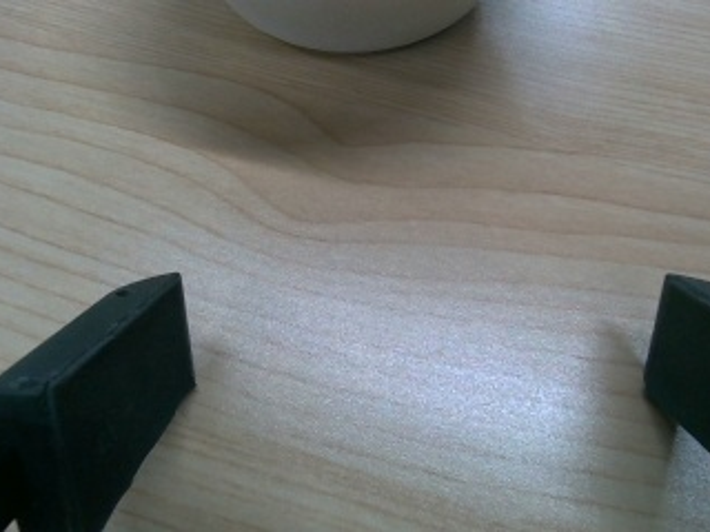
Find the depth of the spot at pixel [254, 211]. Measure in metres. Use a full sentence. In camera coordinates, the spot at pixel [254, 211] has a depth of 0.116 metres.
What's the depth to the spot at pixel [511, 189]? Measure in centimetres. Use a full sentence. From the lens, the spot at pixel [511, 189] is about 11.7 centimetres away.
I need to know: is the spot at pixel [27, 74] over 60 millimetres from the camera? Yes
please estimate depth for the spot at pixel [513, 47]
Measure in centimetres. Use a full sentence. From the viewpoint of this photo, the spot at pixel [513, 47] is 13.8 centimetres away.
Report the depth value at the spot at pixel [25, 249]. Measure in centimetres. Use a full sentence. The distance between the lens and the spot at pixel [25, 249] is 11.4 centimetres.
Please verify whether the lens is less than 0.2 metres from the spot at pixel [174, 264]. Yes
